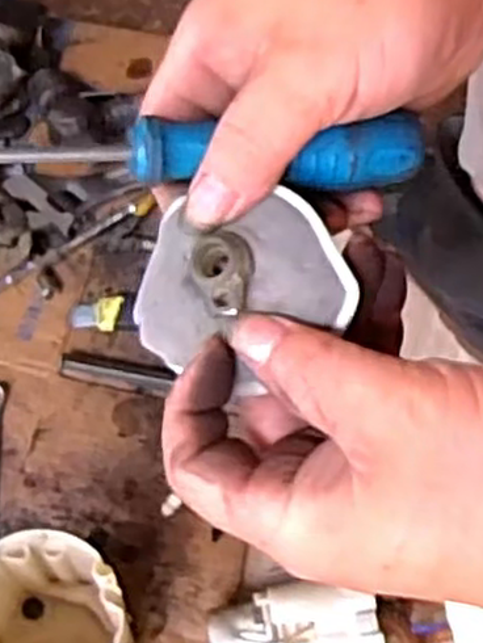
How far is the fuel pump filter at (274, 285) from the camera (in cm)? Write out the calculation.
Edge pixels: (136, 293), (361, 291)
Physical size: about 6.8 cm
Apparent size = sqrt((361 - 136)^2 + (293 - 291)^2) = 225 px
Focal length: about 940 px
Depth = focal length * physical size / apparent size = 940 * 6.8 / 225 = 28.4 cm
